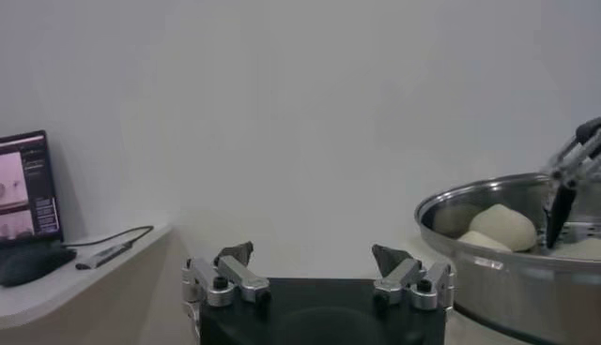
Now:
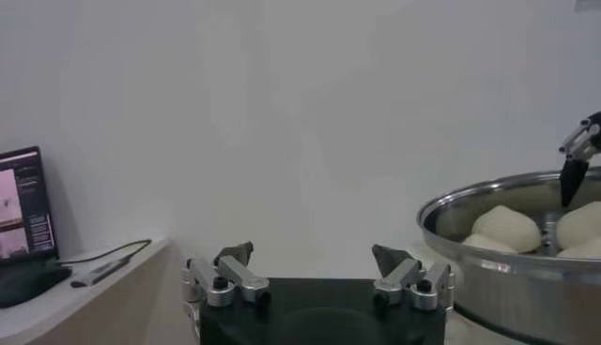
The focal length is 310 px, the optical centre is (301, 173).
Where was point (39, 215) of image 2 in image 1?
[45, 198]
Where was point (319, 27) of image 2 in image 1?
[326, 20]
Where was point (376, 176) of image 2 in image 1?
[377, 171]
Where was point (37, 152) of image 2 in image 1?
[43, 136]
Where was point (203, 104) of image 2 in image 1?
[208, 93]
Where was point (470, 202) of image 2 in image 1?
[469, 200]
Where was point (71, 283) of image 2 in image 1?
[76, 265]
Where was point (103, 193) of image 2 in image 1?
[108, 179]
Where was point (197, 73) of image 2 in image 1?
[203, 62]
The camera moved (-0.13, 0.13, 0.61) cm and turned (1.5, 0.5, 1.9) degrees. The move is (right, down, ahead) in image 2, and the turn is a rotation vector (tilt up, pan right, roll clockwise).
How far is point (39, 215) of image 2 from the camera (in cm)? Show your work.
Same point in image 1: (45, 198)
Lens distortion: small
Corrected for the turn = (45, 198) rotated by (-1.5, -0.5, -1.9) degrees = (41, 215)
Parallax in x = 41 - 39 = 2 px, too small to triangulate
Depth by eye: about 66.1 cm
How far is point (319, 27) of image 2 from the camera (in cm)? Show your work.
Same point in image 1: (326, 20)
Lens distortion: small
Corrected for the turn = (326, 20) rotated by (-1.5, -0.5, -1.9) degrees = (318, 29)
Parallax in y = 29 - 27 = 2 px, too small to triangulate
Depth by eye: about 61.9 cm
